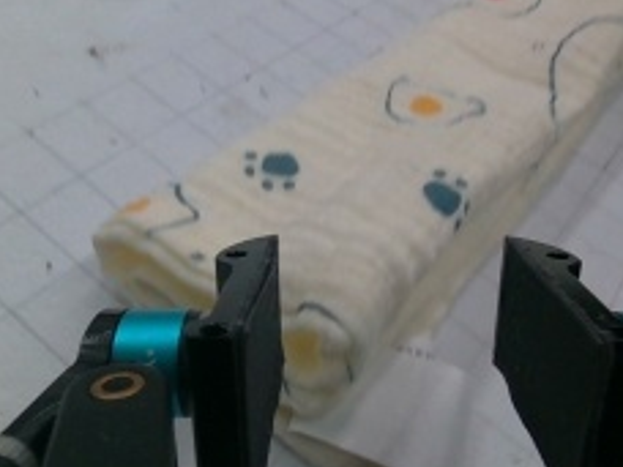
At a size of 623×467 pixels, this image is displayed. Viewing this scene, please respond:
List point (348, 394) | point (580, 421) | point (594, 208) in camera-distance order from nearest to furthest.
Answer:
1. point (580, 421)
2. point (348, 394)
3. point (594, 208)

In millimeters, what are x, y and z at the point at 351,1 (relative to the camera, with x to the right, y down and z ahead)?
(17, -100, 258)

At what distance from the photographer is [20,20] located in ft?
0.69

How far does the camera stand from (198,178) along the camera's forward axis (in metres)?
0.15

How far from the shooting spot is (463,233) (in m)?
0.16

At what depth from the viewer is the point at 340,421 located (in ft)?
0.43

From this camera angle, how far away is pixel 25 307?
147mm

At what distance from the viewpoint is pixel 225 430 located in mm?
71

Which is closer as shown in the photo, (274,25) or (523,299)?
(523,299)

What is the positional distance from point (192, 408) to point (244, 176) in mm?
87

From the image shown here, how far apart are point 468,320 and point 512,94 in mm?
80

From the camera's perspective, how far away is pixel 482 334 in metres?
0.16

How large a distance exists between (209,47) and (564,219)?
140mm

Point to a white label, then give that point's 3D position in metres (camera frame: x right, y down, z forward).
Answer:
(411,427), at (0.023, 0.045, 0.135)

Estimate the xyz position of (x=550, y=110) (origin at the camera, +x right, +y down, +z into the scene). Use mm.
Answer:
(79, -40, 193)

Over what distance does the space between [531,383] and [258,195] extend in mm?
86

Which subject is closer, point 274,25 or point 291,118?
point 291,118

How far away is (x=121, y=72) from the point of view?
205 millimetres
